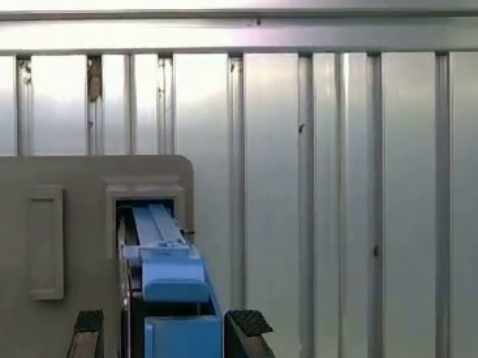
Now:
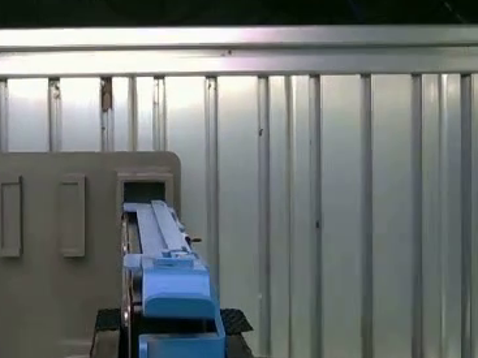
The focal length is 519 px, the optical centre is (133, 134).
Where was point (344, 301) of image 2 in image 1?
[413, 355]
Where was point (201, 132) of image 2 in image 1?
[222, 130]
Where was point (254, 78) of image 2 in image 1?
[293, 57]
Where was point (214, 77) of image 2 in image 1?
[239, 55]
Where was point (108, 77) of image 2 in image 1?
[97, 55]
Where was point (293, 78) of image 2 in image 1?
[345, 57]
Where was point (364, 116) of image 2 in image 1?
[439, 107]
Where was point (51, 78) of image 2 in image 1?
[19, 56]
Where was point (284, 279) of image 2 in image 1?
[333, 326]
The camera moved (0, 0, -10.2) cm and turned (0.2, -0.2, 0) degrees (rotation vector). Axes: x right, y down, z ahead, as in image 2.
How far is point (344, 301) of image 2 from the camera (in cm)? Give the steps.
In image 1: (413, 355)
Lens distortion: small
Corrected for the turn = (413, 355) rotated by (-0.2, 0.2, 0) degrees = (416, 358)
Shift in x = 416 - 344 = 72 px
Pixels from centre = 416 - 133 = 283 px
Depth = (focal length * move right - pixels from centre * move ahead) / shift = (519 * 0 - 283 * (-10.2)) / 72 = (0 - (-2886.6)) / 72 = 2886.6 / 72 = 40.1 cm
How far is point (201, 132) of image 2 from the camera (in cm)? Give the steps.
In image 1: (222, 130)
Lens distortion: small
Corrected for the turn = (222, 130) rotated by (-0.2, 0.2, 0) degrees = (224, 132)
Shift in x = 224 - 201 = 23 px
Pixels from centre = 224 - 133 = 91 px
Depth = (focal length * move right - pixels from centre * move ahead) / shift = (519 * 0 - 91 * (-10.2)) / 23 = (0 - (-928.2)) / 23 = 928.2 / 23 = 40.4 cm
